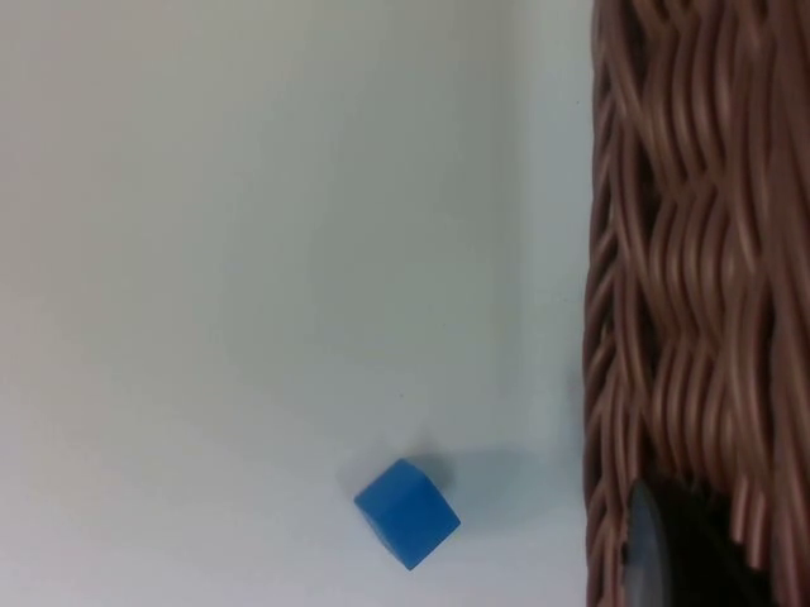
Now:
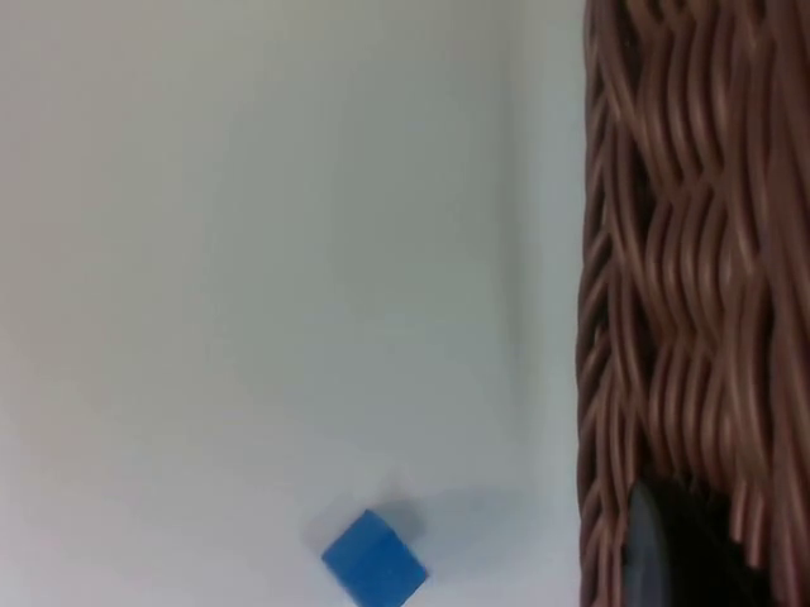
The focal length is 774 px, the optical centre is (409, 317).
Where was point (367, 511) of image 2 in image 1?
[400, 460]
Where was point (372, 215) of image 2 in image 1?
[422, 168]
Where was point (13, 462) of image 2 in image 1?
[62, 387]
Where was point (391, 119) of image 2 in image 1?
[447, 73]
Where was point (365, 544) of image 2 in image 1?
[399, 490]
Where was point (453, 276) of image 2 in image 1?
[496, 235]
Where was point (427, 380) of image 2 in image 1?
[464, 335]
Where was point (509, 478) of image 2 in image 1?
[536, 437]
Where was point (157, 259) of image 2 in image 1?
[212, 196]
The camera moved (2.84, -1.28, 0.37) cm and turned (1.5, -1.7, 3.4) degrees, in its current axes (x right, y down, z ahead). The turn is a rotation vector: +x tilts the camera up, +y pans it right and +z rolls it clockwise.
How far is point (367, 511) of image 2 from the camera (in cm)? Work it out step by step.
Same point in image 1: (400, 460)
Lens distortion: small
Without the rotation = (400, 460) rotated by (-1.5, 1.7, -3.4) degrees = (432, 481)
Parallax in x = 432 − 367 = 65 px
Pixels from centre = 432 − 409 = 23 px
Depth = (focal length × move right − pixels from centre × move ahead) / parallax = (774 × 2.84 − 23 × 0.37) / 65 = (2198.16 − 8.51) / 65 = 2189.65 / 65 = 33.7 cm
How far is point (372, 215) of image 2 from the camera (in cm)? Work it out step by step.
Same point in image 1: (422, 168)
Lens distortion: small
Without the rotation = (422, 168) rotated by (-1.5, 1.7, -3.4) degrees = (437, 188)
Parallax in x = 437 − 372 = 65 px
Pixels from centre = 437 − 409 = 28 px
Depth = (focal length × move right − pixels from centre × move ahead) / parallax = (774 × 2.84 − 28 × 0.37) / 65 = (2198.16 − 10.36) / 65 = 2187.8 / 65 = 33.7 cm
